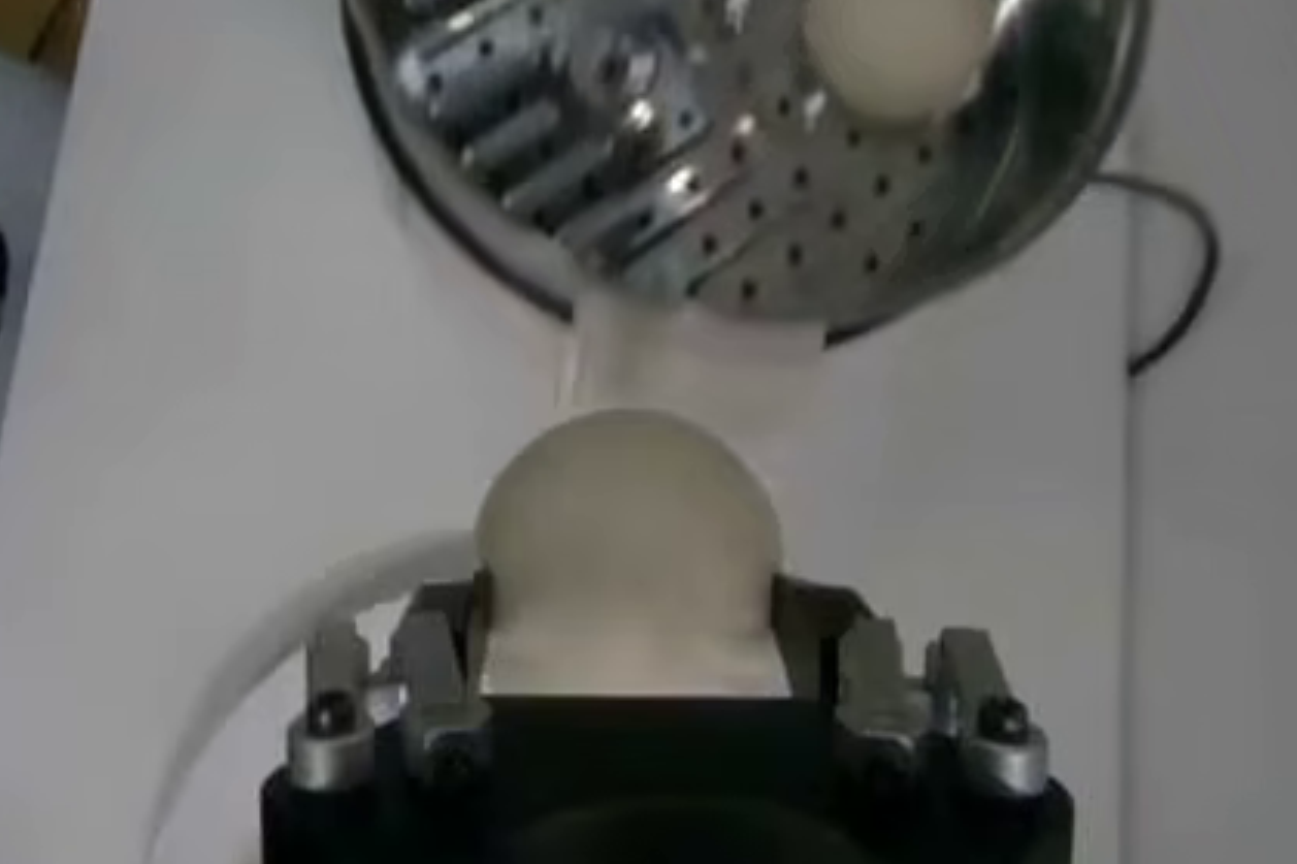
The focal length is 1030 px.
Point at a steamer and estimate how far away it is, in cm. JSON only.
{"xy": [512, 66], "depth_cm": 39.5}
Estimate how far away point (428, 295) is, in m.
0.528
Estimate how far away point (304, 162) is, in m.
0.531
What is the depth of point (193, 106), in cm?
52.7
